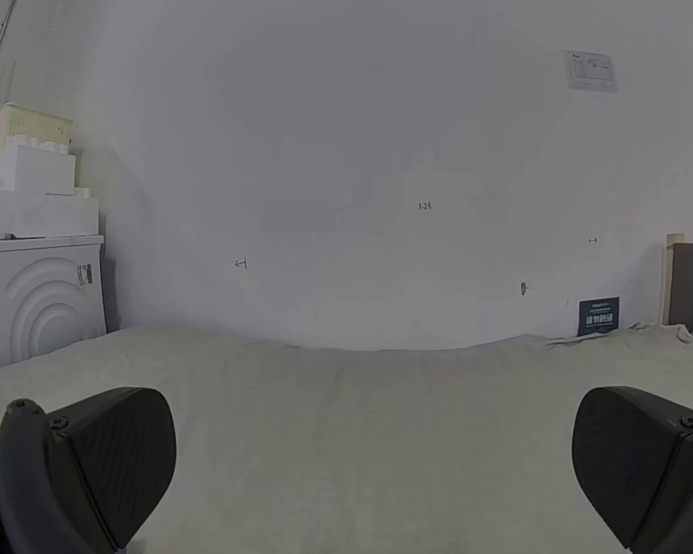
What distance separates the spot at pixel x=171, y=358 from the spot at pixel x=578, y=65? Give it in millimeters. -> ~1693mm
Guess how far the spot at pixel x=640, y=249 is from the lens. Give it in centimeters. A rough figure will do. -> ~103cm
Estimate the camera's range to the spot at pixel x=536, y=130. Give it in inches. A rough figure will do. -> ~41in
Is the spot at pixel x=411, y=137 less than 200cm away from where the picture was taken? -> yes
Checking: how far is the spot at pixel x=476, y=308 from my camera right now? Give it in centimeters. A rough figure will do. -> ~115cm
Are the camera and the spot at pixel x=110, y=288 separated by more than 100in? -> no
